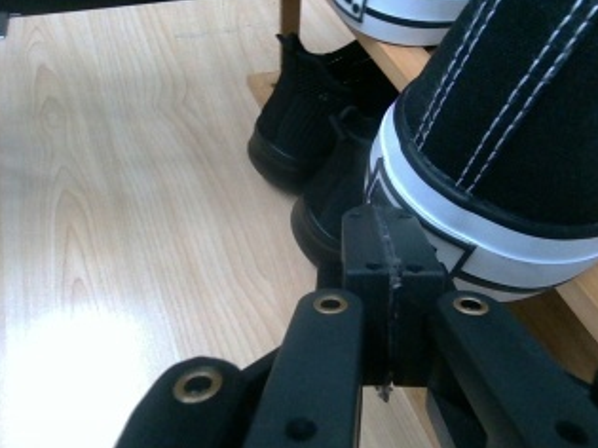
**Which one is closer to the lens, the spot at x=0, y=128 or the spot at x=310, y=154, in this image?**
The spot at x=310, y=154.

**Tell me the distance between the camera and the spot at x=242, y=124.**
42.5 cm.

**Please report the distance between the lens and the spot at x=249, y=86.**
45.3 cm.

**What's the z-distance of the spot at x=175, y=84 from the camera?**
45.3 cm.

**Estimate the distance that separates the spot at x=128, y=128 and the spot at x=283, y=217.**
18.2 cm.

**Quick sanity check: the spot at x=283, y=217 more than 70 cm out from the camera? True or false?**
False.

**camera to the spot at x=128, y=128 distance pls**
41.3 cm.

